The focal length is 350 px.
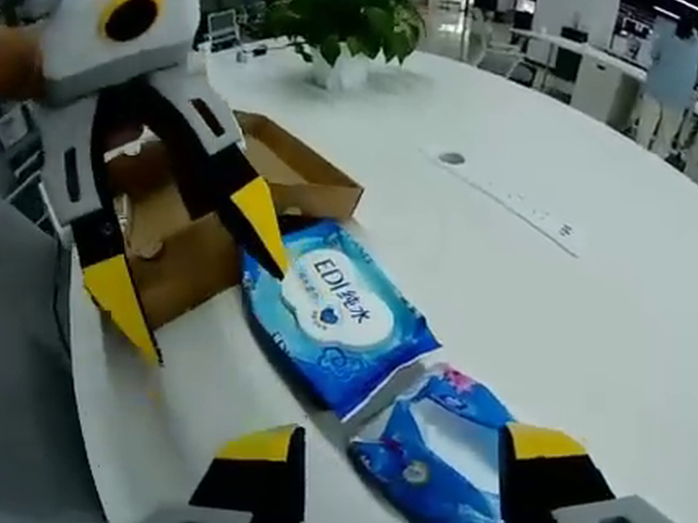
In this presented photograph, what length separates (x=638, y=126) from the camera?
173.2 centimetres

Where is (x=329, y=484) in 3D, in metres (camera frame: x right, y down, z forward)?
(-0.020, 0.160, 0.211)

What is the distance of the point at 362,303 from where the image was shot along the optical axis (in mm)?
278

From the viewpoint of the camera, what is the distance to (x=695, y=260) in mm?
330

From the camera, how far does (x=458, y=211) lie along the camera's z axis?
0.416 meters

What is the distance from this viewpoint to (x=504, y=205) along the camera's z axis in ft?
1.389

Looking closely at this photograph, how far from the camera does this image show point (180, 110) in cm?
14.5

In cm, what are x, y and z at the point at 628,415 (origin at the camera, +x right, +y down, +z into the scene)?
(24.6, 14.0, 21.0)

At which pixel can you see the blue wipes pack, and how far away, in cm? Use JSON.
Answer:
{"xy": [366, 365], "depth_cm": 23.6}

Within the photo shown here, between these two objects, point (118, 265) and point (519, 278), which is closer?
point (118, 265)

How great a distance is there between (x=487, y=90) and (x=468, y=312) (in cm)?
74.4

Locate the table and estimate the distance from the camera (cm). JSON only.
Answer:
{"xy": [613, 316], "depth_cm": 28.6}

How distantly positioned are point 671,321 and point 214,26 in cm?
586.3

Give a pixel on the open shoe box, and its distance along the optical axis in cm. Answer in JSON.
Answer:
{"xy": [187, 270], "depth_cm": 30.3}

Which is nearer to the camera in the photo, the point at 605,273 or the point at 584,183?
the point at 605,273

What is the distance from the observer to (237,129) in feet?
0.544

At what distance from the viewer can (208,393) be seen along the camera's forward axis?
10.51 inches

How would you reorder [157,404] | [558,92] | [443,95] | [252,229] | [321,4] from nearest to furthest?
[252,229] → [157,404] → [321,4] → [443,95] → [558,92]

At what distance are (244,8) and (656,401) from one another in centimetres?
696.8

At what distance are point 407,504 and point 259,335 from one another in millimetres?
195
